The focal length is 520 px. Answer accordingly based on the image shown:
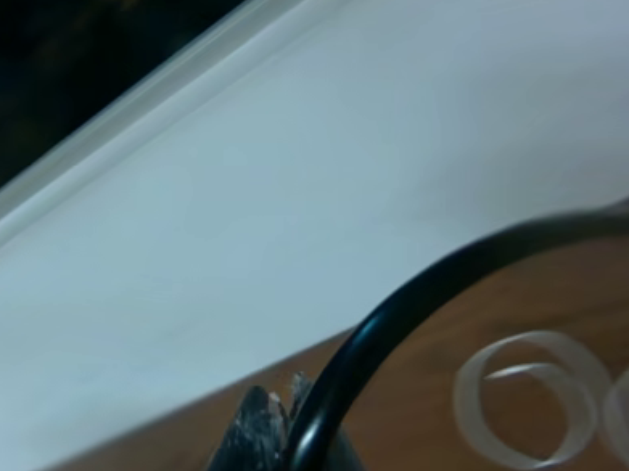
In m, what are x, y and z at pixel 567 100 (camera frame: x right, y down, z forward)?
(0.221, -0.119, 0.480)

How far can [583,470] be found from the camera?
18.04 inches

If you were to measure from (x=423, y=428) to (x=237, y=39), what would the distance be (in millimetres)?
416

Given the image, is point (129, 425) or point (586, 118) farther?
point (129, 425)

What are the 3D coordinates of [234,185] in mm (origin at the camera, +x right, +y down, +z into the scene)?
(-75, -46, 479)

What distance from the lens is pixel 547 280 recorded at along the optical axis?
0.57 metres

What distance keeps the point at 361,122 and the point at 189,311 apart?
11.36 inches

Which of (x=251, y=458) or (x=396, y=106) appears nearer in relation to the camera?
(x=251, y=458)

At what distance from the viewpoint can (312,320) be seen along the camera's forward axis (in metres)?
0.63

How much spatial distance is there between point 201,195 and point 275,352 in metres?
0.27

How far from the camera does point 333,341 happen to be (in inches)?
25.91

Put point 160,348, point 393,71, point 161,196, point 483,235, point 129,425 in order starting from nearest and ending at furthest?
point 393,71 → point 161,196 → point 483,235 → point 160,348 → point 129,425

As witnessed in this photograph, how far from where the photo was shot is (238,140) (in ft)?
1.47

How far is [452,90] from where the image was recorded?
453mm

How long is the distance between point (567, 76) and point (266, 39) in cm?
25.9

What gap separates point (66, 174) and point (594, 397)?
0.51 metres

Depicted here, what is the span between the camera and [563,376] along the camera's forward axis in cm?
50.9

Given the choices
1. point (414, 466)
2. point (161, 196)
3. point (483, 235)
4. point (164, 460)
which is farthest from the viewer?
point (164, 460)

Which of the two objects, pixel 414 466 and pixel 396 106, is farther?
pixel 414 466

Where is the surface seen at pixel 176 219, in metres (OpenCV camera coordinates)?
(-0.134, -0.015, 0.494)

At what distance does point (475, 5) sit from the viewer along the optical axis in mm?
406

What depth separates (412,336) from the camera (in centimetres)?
61.0

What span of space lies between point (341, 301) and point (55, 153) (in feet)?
1.14
